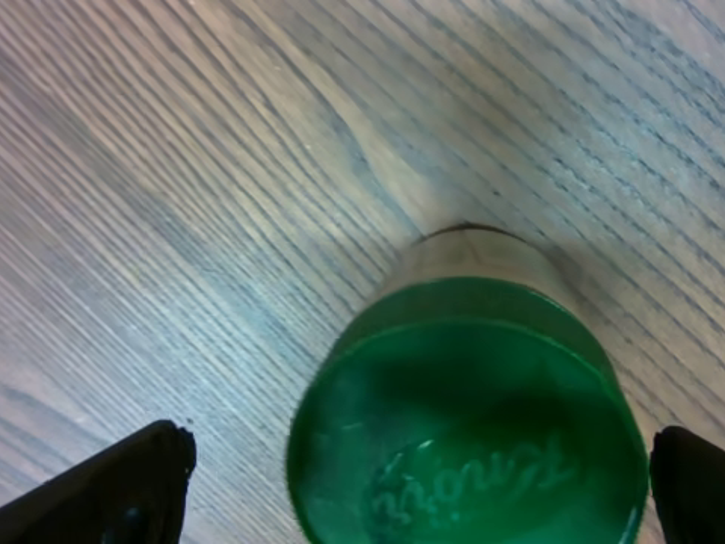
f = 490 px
Lateral offset, tool tip to the green-lidded container seen at (465, 416), in cm?
Right 0.6 cm.
in my own camera frame should I move up or down so I'm pointing straight at the green-lidded container seen at (465, 416)
(a) down
(b) up
b
